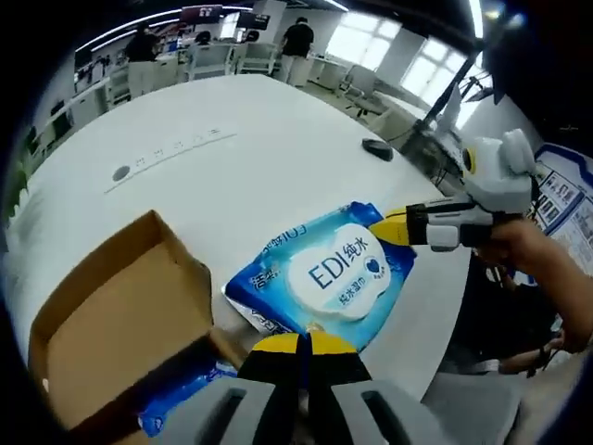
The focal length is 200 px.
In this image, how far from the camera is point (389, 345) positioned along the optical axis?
0.212 metres

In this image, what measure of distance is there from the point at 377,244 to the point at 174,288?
192 mm

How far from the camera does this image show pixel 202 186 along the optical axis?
0.838 ft

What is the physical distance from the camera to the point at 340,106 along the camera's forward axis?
8.769ft

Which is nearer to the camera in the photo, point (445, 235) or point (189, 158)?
point (445, 235)

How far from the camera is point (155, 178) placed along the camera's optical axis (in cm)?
23.7

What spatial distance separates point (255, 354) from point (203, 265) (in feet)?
0.172

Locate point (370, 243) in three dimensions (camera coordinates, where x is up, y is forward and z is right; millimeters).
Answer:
(-1, 187, 64)

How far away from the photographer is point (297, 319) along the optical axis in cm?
12.0

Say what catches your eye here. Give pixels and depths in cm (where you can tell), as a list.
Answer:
- round white table (241, 139): 33.9 cm
- brown cardboard shoe box (112, 307)

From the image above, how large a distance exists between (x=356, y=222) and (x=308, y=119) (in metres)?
0.427

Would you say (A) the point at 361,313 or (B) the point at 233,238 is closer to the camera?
(A) the point at 361,313

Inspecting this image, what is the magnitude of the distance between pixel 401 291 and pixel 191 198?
33.7 cm

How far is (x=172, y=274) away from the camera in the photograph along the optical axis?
0.138 m

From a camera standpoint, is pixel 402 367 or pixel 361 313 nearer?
pixel 361 313

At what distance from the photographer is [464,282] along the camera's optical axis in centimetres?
32.4

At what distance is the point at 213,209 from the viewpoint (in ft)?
0.792

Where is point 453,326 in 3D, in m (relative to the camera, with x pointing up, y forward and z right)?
(-0.154, 0.256, 0.270)
